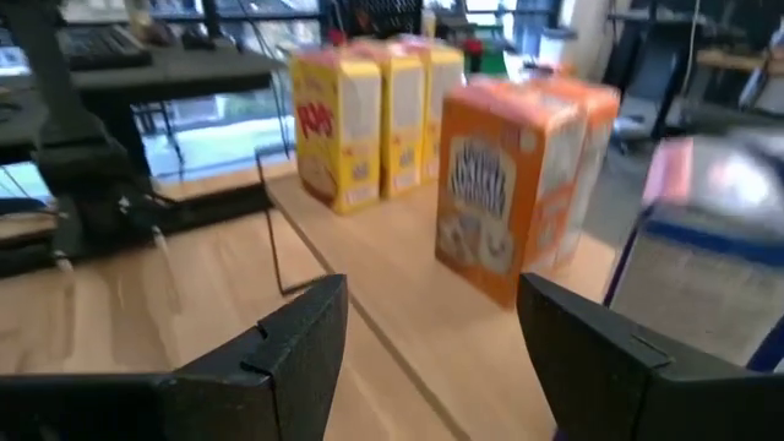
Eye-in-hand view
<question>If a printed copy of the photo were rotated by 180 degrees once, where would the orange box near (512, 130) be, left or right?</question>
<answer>Left</answer>
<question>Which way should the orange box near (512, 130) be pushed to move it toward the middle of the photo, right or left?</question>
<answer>Left</answer>
